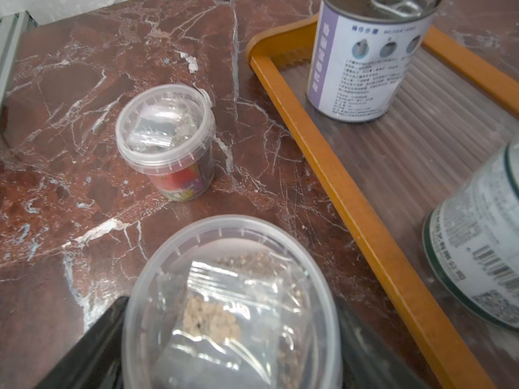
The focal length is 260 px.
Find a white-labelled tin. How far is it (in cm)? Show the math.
Pixel: (380, 2)
Opposite edges: (318, 20), (410, 59)
Size in pixels = sqrt((410 - 318)^2 + (59 - 20)^2) = 100 px
Real size: about 6.7 cm
Distance = focal length * real size / size in pixels = 260 * 6.7 / 100 = 17.4 cm
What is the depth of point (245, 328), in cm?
8.6
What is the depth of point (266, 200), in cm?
21.2
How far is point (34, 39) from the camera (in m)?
0.413
